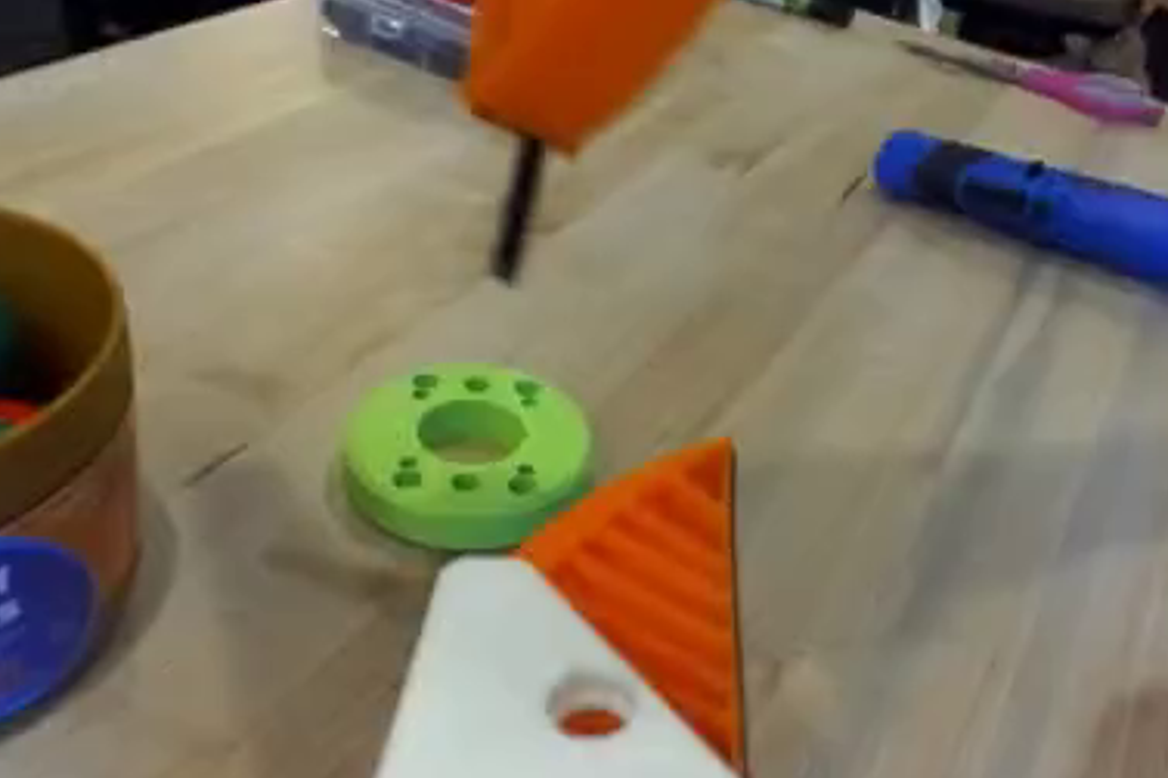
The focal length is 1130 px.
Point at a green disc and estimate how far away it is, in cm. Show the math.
Pixel: (466, 435)
Edge pixels: (342, 457), (590, 457)
Apparent size = 590 − 342 = 248 px
True size ≈ 8.5 cm
Distance = focal length × true size / apparent size = 1130 × 8.5 / 248 = 38.7 cm
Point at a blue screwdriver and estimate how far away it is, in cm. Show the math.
Pixel: (1085, 218)
Edge pixels: (1063, 253), (1083, 179)
Apparent size = √((1083 − 1063)² + (253 − 179)²) = 77 px
True size ≈ 4.2 cm
Distance = focal length × true size / apparent size = 1130 × 4.2 / 77 = 61.6 cm
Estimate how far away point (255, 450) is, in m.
0.407
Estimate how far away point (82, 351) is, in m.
0.331
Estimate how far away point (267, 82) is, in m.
0.658
